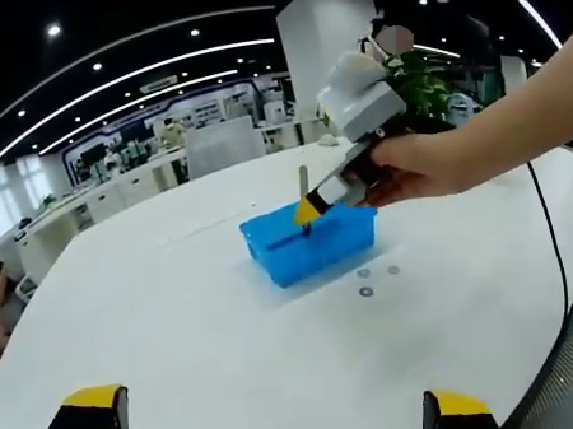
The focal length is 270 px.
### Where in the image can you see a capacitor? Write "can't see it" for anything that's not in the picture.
can't see it

### Give the pixel coordinates of any washers. Write "can't see it" for anything that's not in the picture.
(366, 293)

### Along the viewing direction, how far away is the spot at pixel (432, 125)?
Its depth is about 231 mm.

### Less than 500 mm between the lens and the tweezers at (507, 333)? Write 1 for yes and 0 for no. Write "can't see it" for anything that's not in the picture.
can't see it

### What's the depth of the spot at pixel (167, 428) in this frame?
It's about 168 mm away.

